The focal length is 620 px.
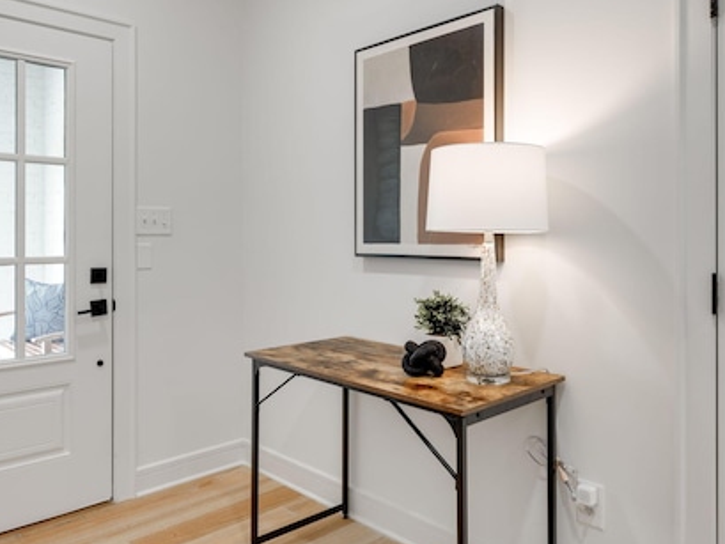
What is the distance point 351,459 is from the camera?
2641mm

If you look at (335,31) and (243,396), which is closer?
(335,31)

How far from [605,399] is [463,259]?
0.63 metres

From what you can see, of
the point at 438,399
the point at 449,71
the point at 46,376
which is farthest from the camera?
the point at 46,376

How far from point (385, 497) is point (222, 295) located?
1.25 m

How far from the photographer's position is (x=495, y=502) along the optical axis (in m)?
2.12

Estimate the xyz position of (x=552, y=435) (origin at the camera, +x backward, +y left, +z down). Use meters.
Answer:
(-1.90, -0.57, 0.49)

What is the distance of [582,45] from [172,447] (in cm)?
242

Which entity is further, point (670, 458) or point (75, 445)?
point (75, 445)

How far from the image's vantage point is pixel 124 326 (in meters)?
2.77

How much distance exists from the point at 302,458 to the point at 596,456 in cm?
145

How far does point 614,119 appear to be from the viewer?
5.72ft

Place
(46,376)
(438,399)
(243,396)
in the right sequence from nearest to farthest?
1. (438,399)
2. (46,376)
3. (243,396)

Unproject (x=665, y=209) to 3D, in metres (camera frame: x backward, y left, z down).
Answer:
(-1.65, -0.80, -0.17)

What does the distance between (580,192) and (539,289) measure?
1.07ft

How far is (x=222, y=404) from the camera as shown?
3142mm

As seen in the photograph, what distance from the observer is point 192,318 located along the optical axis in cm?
300

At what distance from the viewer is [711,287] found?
1.59 meters

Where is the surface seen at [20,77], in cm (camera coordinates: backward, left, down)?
(-242, 135, -77)

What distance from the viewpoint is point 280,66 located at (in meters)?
2.89

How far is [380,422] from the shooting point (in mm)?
2513

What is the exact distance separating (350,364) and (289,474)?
3.63 ft

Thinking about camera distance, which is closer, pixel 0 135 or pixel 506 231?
pixel 506 231
